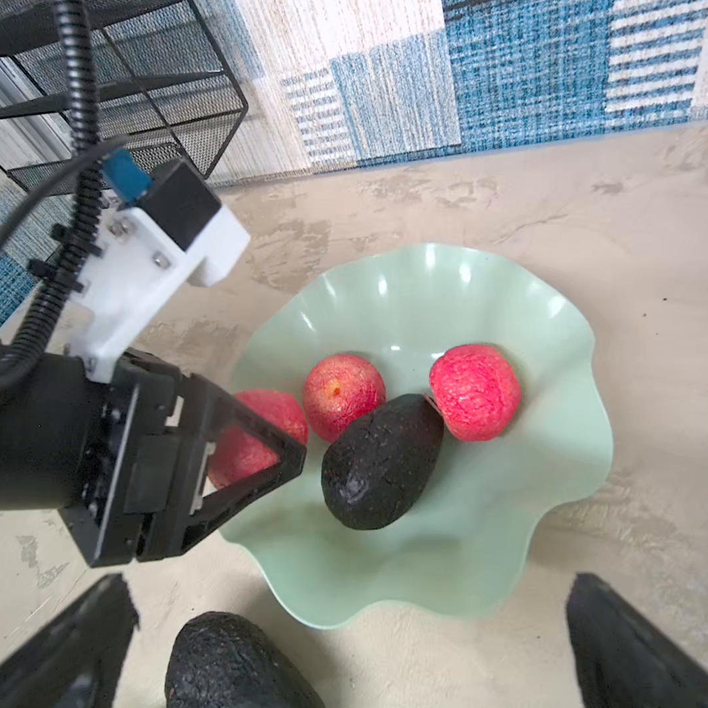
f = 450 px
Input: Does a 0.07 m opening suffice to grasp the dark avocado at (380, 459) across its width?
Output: Yes.
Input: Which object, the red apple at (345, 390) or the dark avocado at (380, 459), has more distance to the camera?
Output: The red apple.
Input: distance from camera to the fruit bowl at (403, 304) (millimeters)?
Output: 328 mm.
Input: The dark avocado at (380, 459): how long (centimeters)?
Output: 8.3 cm.
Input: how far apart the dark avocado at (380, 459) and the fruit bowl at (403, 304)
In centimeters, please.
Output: 12.8 cm.
